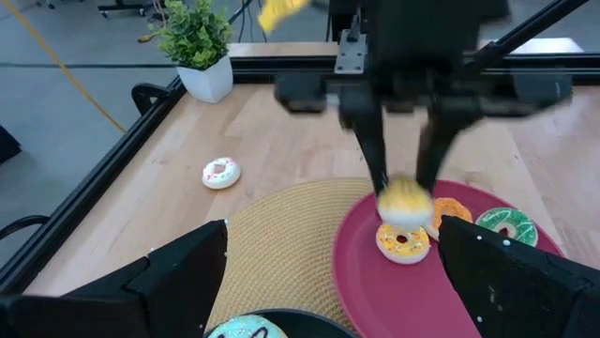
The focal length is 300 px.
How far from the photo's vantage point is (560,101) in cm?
17.2

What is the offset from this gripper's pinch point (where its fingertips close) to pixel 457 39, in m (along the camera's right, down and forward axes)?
(0.067, -0.084, 0.039)

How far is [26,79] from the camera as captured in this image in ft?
9.196

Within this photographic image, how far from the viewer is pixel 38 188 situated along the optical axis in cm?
174.0

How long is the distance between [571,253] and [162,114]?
0.573 m

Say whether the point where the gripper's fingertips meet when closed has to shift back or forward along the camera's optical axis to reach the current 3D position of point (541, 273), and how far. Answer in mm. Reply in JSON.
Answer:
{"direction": "back", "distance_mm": 45}

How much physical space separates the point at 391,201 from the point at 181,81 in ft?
1.621

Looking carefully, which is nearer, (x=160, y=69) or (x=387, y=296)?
(x=387, y=296)

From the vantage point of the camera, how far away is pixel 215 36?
17.89 inches

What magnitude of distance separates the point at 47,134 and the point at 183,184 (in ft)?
7.880

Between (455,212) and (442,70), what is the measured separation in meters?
0.171

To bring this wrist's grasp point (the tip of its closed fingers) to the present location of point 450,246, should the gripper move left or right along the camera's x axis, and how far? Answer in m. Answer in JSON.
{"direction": "right", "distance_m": 0.037}

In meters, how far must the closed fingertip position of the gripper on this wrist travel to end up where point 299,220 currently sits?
0.235

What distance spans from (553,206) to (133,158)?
0.540 m

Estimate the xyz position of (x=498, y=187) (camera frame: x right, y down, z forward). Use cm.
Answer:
(22.7, 1.8, 35.0)

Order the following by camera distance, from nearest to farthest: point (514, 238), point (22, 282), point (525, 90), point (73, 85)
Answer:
1. point (525, 90)
2. point (514, 238)
3. point (22, 282)
4. point (73, 85)

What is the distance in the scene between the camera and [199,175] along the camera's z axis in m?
0.412

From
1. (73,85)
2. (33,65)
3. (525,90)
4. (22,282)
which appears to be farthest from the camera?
(33,65)

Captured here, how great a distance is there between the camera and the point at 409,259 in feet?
0.903

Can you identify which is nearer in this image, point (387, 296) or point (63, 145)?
point (387, 296)

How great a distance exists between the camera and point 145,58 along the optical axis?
289.8 cm

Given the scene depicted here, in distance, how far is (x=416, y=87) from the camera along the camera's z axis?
0.633ft

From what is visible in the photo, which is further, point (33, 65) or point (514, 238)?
point (33, 65)

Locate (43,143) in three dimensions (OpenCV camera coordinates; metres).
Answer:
(-1.771, -0.198, 2.056)

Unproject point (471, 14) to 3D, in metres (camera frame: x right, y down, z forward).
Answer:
(0.078, -0.073, 0.140)

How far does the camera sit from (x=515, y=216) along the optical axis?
278mm

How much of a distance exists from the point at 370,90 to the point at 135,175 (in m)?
0.364
